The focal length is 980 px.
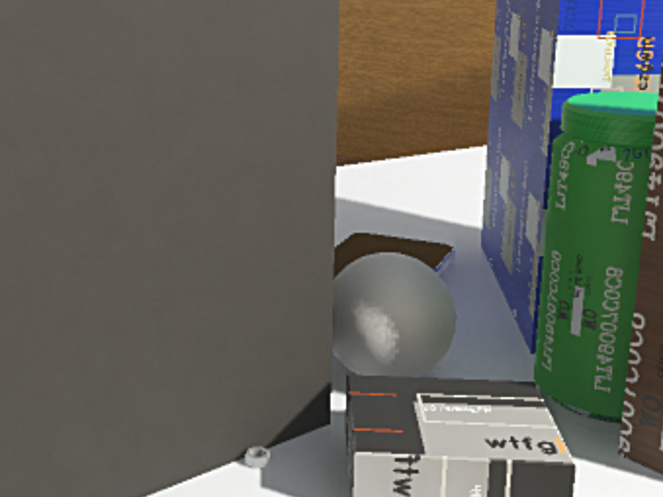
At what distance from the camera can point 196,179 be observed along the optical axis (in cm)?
38.7

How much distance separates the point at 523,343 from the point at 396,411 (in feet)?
0.547

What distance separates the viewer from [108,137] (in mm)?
354

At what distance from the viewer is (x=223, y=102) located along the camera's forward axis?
0.387 meters

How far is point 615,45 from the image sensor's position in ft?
1.683

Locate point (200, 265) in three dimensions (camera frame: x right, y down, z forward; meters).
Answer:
(-0.054, 0.007, 0.400)

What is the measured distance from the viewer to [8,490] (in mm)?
362

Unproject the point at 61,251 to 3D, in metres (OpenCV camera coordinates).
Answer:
(-0.099, 0.001, 0.352)

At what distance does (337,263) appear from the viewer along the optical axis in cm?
67.3

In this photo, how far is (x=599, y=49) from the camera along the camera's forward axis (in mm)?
514

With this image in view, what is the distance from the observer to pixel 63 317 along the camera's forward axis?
1.181 feet

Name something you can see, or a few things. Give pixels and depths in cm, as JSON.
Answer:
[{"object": "ball", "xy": [392, 316], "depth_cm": 48.8}]
